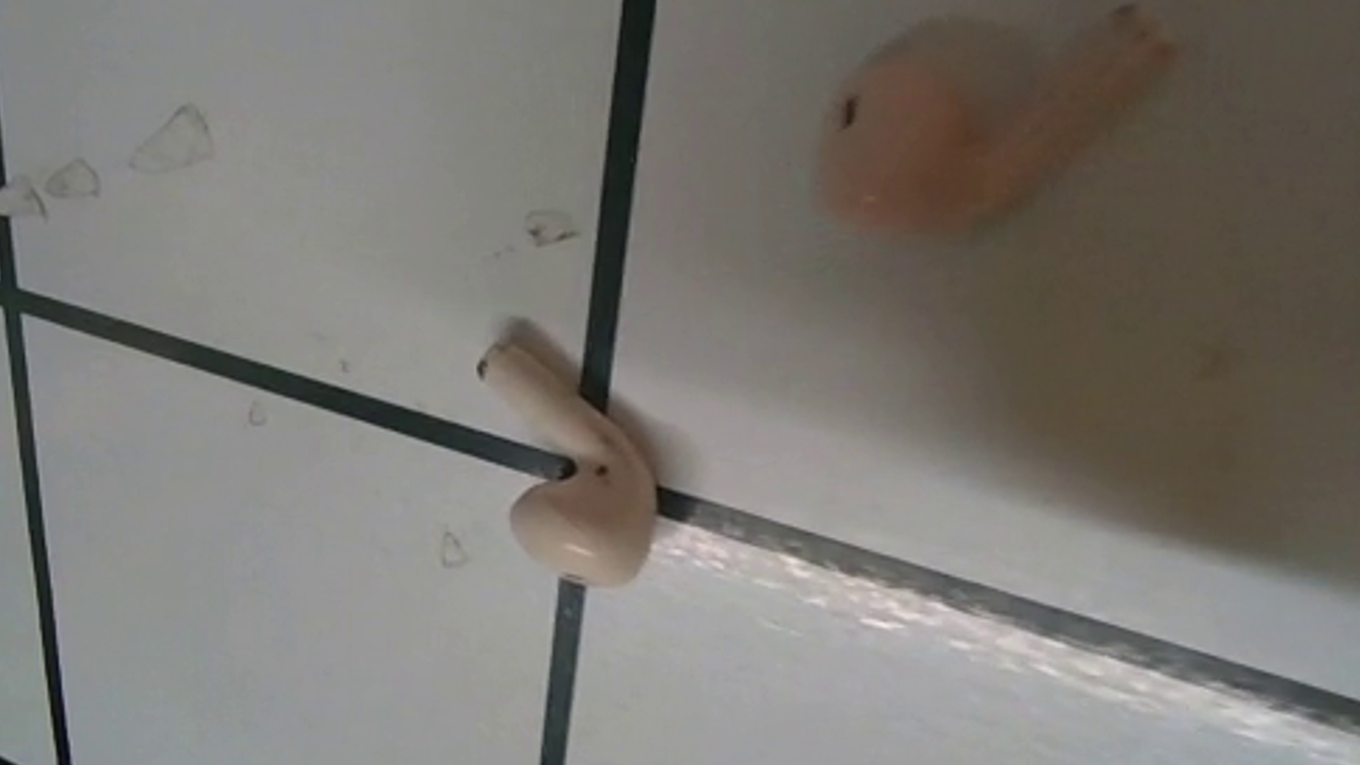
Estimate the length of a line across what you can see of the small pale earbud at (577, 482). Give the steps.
Actual size ≈ 2.6 cm
Endpoints: (555, 377), (600, 585)
Size in pixels = sqrt((600 - 555)^2 + (585 - 377)^2) = 213 px
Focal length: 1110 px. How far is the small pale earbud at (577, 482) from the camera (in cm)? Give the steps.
Depth = focal length * actual size / size in pixels = 1110 * 2.6 / 213 = 13.5 cm
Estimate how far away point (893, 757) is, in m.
0.135
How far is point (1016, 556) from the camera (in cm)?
12.0
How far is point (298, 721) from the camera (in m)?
0.176
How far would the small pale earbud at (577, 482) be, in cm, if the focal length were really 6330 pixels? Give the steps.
Depth = focal length * actual size / size in pixels = 6330 * 2.6 / 213 = 77.3 cm
